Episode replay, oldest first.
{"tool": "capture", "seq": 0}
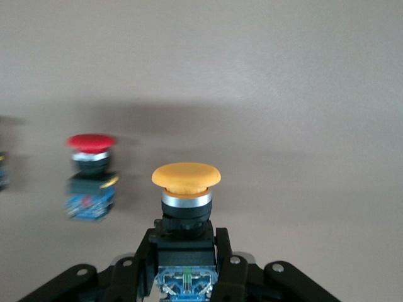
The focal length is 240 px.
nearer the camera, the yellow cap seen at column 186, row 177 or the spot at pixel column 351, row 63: The yellow cap seen at column 186, row 177
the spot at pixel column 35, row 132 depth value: 240 mm
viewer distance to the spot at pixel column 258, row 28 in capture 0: 223 mm
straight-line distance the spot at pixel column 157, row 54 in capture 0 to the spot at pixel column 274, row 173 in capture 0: 165 mm
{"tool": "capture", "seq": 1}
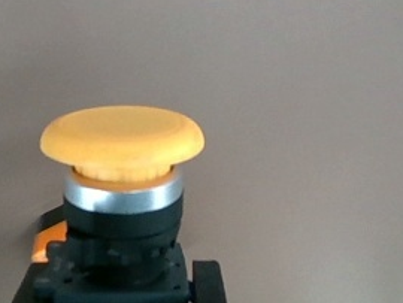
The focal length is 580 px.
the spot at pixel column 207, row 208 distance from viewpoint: 561 mm
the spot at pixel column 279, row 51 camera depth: 506 mm
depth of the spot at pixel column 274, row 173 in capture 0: 254 mm
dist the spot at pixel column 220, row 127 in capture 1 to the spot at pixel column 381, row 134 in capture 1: 156 mm
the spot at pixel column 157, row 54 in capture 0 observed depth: 226 mm
